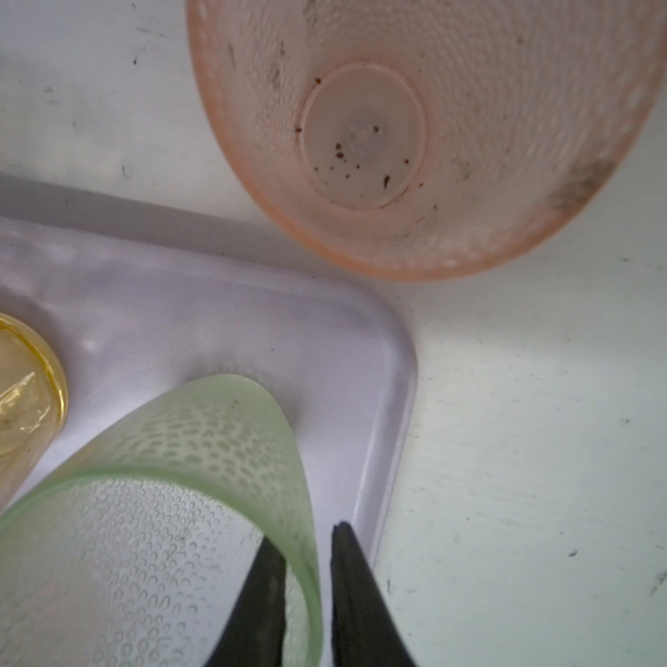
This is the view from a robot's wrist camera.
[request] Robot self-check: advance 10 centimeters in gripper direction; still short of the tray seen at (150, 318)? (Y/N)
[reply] N
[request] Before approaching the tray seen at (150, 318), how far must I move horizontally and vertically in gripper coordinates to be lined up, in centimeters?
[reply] Shift 6.1 centimeters left and 2.9 centimeters up.
